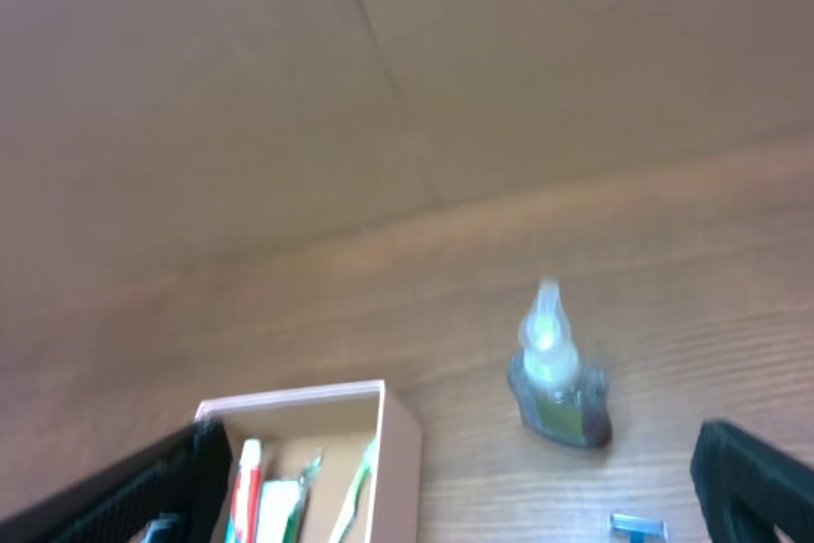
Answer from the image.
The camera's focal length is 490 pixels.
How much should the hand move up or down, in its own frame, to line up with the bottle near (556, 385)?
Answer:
down by 15.6 cm
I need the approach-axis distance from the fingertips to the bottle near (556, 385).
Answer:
22.1 cm
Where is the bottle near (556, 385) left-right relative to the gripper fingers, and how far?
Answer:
right by 7.4 cm
